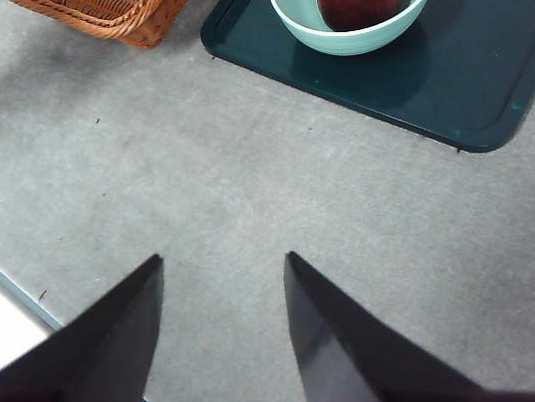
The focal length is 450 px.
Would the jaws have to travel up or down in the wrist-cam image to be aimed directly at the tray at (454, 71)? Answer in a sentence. In the gripper's camera frame, the direction toward the tray at (454, 71) is up.
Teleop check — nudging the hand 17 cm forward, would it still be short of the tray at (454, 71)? yes
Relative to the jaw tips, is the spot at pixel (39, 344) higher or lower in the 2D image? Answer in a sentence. The spot at pixel (39, 344) is lower in the 2D image.
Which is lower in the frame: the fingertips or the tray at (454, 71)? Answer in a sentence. In the frame, the fingertips appear lower than the tray at (454, 71).
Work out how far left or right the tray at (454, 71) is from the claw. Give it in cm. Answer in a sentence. Compared with the fingertips, the tray at (454, 71) sits off to the side by 17 cm right.
